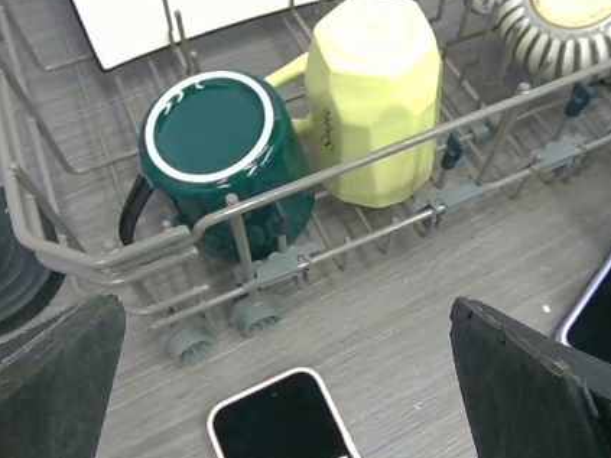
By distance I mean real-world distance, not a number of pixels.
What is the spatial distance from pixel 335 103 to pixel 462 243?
161mm

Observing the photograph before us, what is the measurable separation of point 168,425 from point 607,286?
29.9cm

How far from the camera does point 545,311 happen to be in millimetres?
381

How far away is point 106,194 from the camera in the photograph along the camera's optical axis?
1.363 ft

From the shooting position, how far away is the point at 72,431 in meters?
0.114

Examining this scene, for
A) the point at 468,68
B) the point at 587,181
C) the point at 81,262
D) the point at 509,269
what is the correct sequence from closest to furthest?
the point at 81,262, the point at 509,269, the point at 587,181, the point at 468,68

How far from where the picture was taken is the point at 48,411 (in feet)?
0.338

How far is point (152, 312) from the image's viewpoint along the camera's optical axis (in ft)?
0.910

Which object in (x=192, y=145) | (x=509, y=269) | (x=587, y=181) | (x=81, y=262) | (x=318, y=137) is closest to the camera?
(x=81, y=262)

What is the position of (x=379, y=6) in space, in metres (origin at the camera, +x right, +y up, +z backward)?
(0.039, 0.118, -0.302)

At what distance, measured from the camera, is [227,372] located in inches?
14.11

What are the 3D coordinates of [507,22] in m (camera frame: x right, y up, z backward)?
(0.135, 0.138, -0.382)

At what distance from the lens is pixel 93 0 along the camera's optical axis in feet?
1.263

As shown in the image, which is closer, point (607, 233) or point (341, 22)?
point (341, 22)

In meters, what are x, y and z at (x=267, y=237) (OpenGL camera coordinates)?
(-0.020, -0.005, -0.307)

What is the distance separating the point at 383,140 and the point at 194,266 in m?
0.159

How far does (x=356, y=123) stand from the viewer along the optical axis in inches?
11.89

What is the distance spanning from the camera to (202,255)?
1.288ft

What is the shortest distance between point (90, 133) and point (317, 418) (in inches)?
10.89

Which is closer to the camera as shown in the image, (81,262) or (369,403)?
(81,262)

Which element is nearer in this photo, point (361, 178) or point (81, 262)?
point (81, 262)

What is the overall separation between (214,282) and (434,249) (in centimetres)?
15.5

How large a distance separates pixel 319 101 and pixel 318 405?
179mm
